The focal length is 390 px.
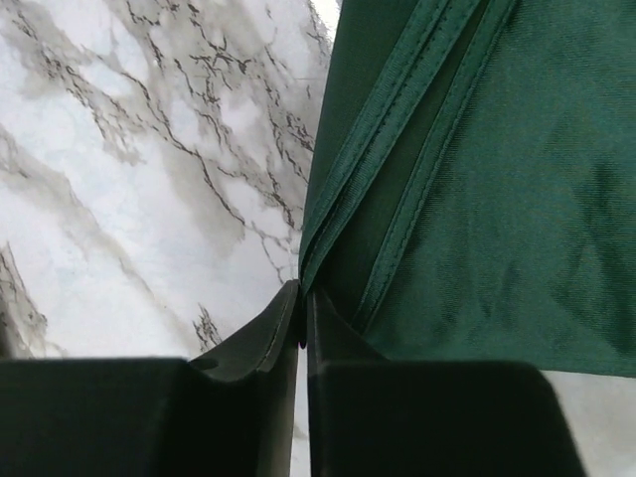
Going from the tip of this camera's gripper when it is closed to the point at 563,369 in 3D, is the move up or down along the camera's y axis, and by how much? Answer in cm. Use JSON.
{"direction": "down", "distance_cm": 2.6}

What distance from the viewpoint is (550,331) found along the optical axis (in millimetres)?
136

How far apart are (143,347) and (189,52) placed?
139 mm

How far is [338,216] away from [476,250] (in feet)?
0.17

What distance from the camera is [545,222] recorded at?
5.22 inches

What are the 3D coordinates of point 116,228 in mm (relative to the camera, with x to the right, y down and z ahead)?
(-97, -7, 185)

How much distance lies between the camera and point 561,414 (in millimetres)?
32

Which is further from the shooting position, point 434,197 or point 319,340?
point 434,197

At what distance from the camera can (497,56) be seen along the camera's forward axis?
125 millimetres

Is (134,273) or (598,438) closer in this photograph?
(598,438)

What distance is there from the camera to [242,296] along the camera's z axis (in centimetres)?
17.2

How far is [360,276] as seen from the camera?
14.7 centimetres

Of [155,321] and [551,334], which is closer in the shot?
[551,334]

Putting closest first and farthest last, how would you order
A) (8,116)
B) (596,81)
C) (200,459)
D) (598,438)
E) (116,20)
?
(200,459) → (596,81) → (598,438) → (116,20) → (8,116)

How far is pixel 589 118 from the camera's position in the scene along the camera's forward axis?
12.2 cm

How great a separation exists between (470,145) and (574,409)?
104 mm

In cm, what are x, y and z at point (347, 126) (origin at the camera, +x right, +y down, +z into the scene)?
(0.9, -4.0, 13.4)

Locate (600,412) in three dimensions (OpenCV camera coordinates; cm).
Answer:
(10.2, 6.2, 14.0)

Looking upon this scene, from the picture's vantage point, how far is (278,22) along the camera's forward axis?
0.480 ft

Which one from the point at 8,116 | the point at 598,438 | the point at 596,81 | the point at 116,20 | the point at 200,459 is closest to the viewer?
the point at 200,459

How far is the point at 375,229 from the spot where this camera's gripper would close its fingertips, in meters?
0.04

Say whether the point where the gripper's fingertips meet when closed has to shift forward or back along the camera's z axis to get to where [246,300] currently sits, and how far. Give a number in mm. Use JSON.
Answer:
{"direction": "forward", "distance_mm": 23}

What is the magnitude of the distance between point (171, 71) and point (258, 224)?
7.4 cm

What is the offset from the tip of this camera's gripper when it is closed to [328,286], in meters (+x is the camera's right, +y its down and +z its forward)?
(0.009, -0.002, 0.001)

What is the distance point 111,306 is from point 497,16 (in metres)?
0.20

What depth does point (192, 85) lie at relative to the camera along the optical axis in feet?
0.53

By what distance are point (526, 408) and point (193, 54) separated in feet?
0.56
